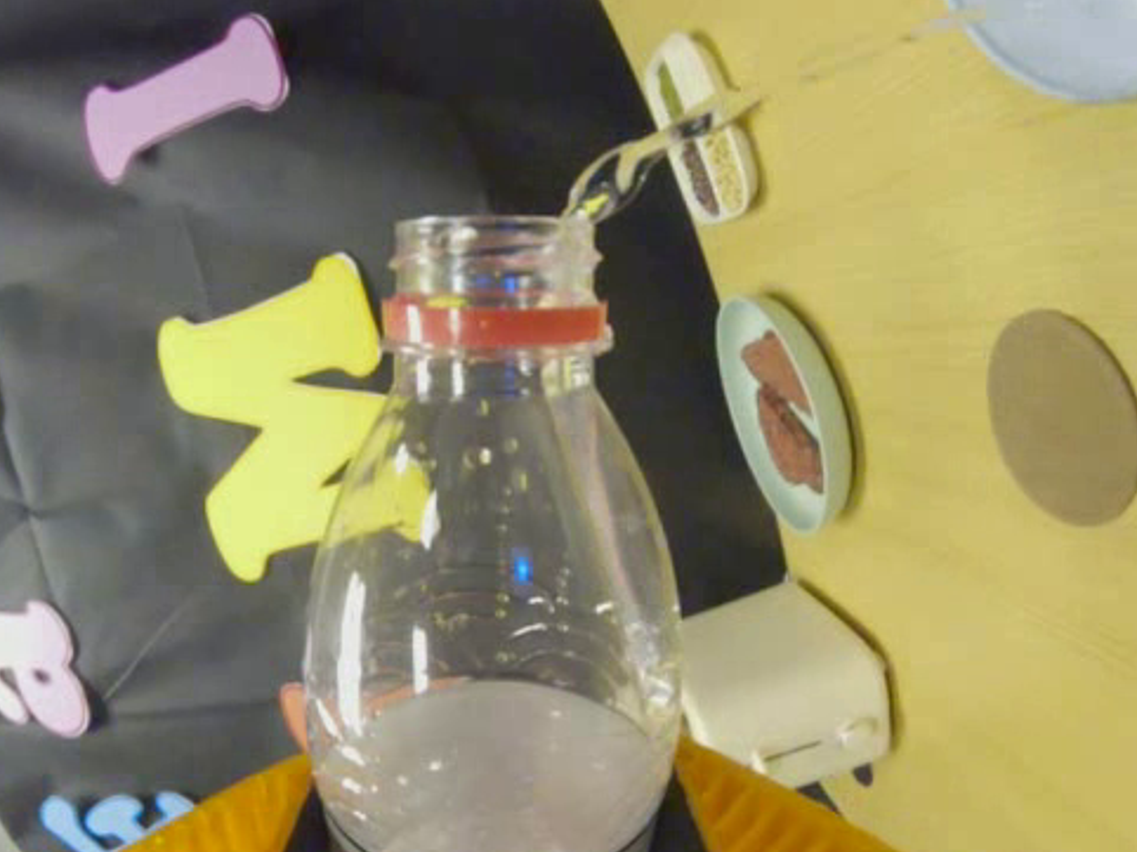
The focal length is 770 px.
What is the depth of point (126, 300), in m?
0.911
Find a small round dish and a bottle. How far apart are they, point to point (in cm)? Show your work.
Small round dish: pixel (789, 454), depth ~ 57.4 cm
Bottle: pixel (494, 588), depth ~ 9.2 cm
Gap in the image plane ~ 24.4 cm
Depth gap = 57.4 - 9.2 = 48.2 cm
Total distance = sqrt(gap in the image plane**2 + depth gap**2) = sqrt(24.4**2 + 48.2**2) = 54.0 cm
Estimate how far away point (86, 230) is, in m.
0.906
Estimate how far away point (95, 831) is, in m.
1.073
